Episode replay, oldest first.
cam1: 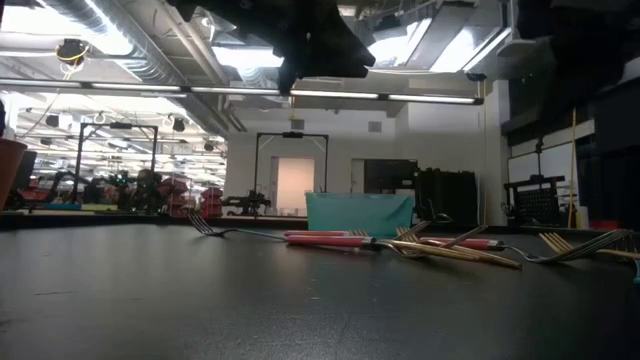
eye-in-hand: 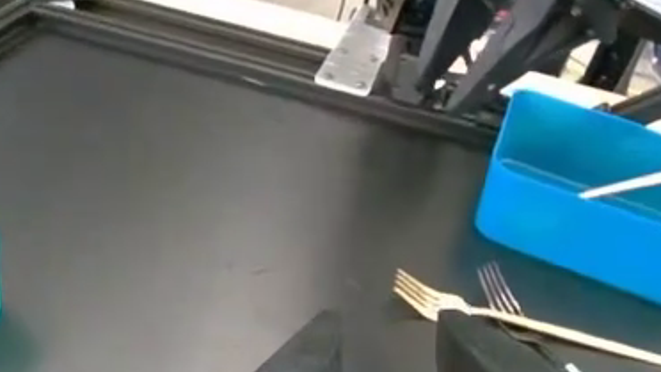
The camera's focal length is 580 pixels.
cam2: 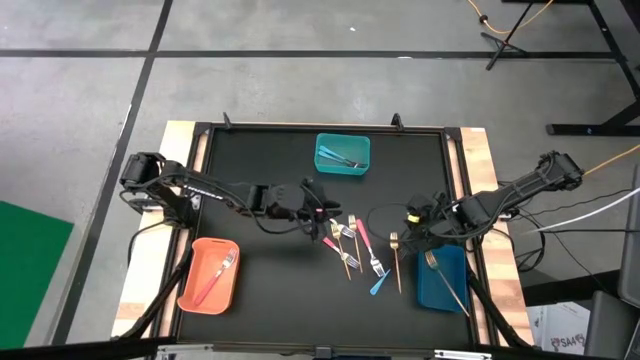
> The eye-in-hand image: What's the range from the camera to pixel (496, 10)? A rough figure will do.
Around 11 inches
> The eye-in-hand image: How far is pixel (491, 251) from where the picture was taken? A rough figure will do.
Around 16 inches
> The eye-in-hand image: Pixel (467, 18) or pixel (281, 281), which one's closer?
Pixel (467, 18)
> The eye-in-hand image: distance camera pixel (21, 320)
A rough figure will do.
Around 12 inches
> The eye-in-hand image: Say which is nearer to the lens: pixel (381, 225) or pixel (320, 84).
Pixel (381, 225)
